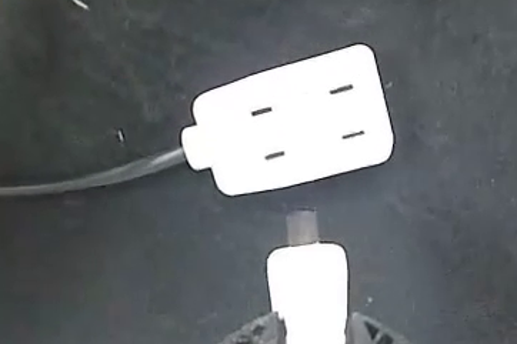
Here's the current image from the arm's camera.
the white rectangular outlet socket block at (x=304, y=122)_width:
3.1cm
approx. length of the white rectangular outlet socket block at (x=304, y=122):
5.6cm
sensor-to-white rectangular outlet socket block at (x=304, y=122) distance:
17.3cm
